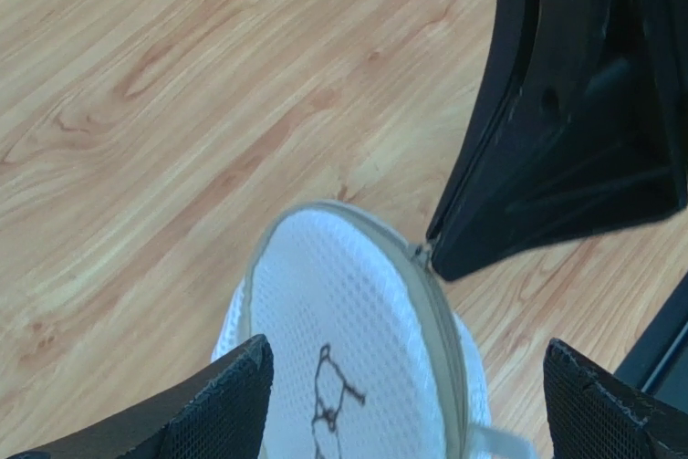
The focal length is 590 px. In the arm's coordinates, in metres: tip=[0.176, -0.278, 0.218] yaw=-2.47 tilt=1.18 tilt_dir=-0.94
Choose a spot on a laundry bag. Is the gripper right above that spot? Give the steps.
Laundry bag: at (383, 440)
Spot straight below the gripper: (396, 375)
Offset right in the picture ~ -0.002 m
Offset up in the picture ~ -0.019 m
Picture right, in the arm's axes = (cos(yaw), sin(yaw)) = (cos(-2.47), sin(-2.47)) = (-0.783, -0.622)
Picture up, in the arm's axes = (-sin(yaw), cos(yaw)) = (0.622, -0.783)
Move = offset right * picture right + offset up * picture up = -0.002 * (-0.783, -0.622) + (-0.019) * (0.622, -0.783) = (-0.010, 0.016) m
New position = tip + move = (0.176, -0.278) + (-0.010, 0.016) = (0.166, -0.262) m
Length of the move = sqrt((-0.010)**2 + 0.016**2) = 0.019 m
Lined up (within 0.02 m)? 0.019 < 0.02, so yes
